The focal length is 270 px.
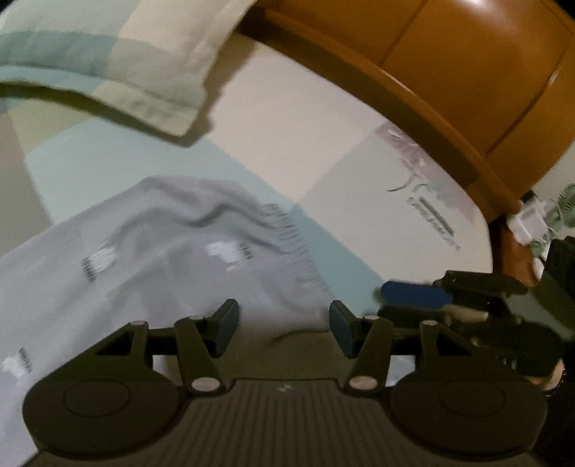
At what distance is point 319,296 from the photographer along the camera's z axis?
7.92 inches

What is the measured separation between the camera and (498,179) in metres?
0.38

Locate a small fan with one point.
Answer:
[568,205]

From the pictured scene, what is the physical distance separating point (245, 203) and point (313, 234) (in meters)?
0.07

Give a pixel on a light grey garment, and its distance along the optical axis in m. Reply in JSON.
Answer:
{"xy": [151, 273], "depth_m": 0.170}

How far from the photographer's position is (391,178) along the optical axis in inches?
13.21

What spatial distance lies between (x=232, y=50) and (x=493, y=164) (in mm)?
525

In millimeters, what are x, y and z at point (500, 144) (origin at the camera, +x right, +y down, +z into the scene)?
(389, -178, 351)

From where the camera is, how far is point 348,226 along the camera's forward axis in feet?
0.86

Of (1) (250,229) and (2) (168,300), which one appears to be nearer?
(2) (168,300)

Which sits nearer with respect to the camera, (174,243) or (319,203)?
(174,243)

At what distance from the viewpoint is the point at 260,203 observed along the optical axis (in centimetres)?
22.4

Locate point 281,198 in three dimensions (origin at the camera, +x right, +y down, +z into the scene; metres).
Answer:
(-0.005, -0.041, 0.249)

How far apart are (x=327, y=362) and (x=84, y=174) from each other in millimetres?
259

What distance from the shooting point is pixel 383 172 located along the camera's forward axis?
1.100ft

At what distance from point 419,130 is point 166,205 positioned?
45.1 cm

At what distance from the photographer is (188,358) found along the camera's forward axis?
0.07 meters

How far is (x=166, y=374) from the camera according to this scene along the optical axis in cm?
13.7

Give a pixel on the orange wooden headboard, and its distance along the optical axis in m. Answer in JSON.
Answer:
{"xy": [449, 54], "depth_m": 0.316}

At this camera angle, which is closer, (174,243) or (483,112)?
(174,243)
